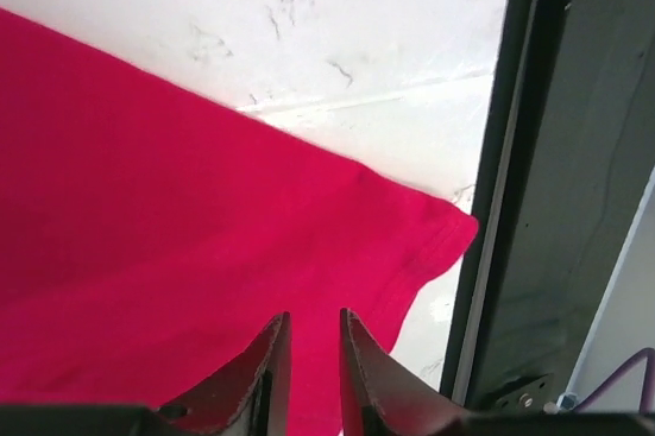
1. From the tips of the fingers, how far forward along the approach axis is the cloth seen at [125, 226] in cm?
About 3.2 centimeters.
